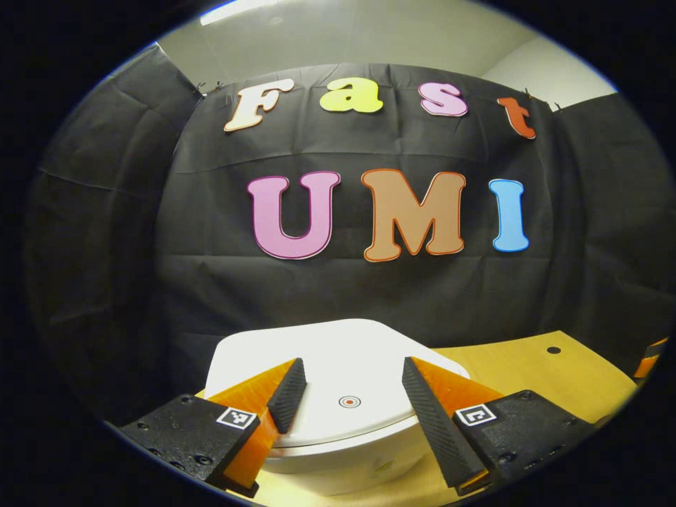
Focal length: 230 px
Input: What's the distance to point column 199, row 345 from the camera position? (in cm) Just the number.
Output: 72.3
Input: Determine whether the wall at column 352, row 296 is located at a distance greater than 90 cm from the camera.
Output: No
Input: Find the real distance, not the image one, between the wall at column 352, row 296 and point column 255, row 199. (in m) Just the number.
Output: 0.470
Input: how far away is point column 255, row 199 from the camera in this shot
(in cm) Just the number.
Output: 67.4
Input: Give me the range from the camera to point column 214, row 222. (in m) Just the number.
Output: 0.697
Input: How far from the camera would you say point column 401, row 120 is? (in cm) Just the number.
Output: 60.8
